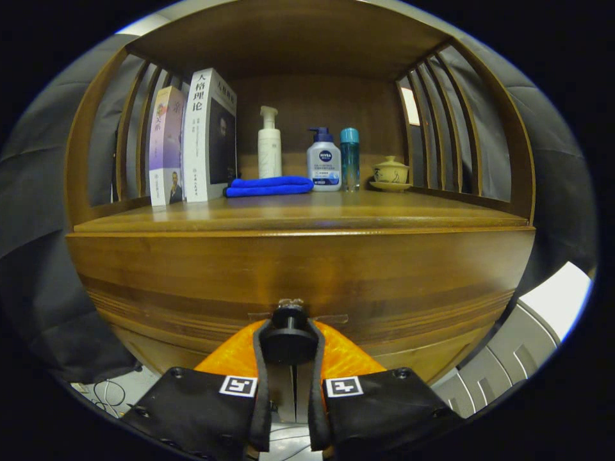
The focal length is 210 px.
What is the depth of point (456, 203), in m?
0.216
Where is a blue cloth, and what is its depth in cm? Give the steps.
Pixel: (287, 184)
Edges: (226, 188), (313, 183)
Span in pixels = sqrt((313 - 226)**2 + (188 - 183)**2) = 87 px
Physical span ~ 13.0 cm
Distance = focal length * physical span / span in pixels = 210 * 13.0 / 87 = 31.4 cm
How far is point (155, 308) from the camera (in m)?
0.150
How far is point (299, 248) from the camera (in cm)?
12.6
